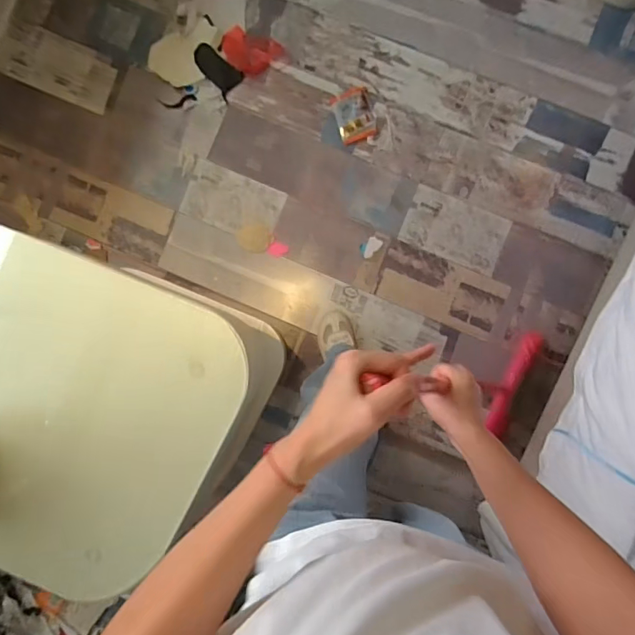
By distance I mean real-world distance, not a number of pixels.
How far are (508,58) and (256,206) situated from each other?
0.787m

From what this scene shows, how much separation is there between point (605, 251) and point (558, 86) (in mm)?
462

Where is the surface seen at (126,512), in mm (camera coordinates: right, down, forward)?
(-331, 339, 778)

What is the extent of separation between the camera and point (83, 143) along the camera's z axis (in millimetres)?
1286

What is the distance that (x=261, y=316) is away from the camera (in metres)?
1.297

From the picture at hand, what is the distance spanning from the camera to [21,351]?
81.5 centimetres

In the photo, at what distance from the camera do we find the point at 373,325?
4.217ft

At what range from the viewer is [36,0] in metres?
1.251

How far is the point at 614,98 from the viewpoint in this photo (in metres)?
1.221

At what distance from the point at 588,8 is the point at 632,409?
1.077 metres

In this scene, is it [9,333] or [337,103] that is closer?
[9,333]

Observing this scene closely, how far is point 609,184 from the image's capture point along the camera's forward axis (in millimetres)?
1226

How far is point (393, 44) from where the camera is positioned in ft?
4.114

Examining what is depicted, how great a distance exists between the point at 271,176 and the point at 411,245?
1.418ft

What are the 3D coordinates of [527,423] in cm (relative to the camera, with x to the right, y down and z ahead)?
(56.9, 29.0, 121.9)

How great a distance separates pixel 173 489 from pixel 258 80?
1.072 meters

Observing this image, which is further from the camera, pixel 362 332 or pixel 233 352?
pixel 362 332

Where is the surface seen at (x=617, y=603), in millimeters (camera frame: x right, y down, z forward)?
(226, 215, 334)

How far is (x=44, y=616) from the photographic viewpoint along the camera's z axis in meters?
1.269

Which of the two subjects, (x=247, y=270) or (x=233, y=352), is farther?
(x=247, y=270)

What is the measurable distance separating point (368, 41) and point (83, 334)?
1.060 m
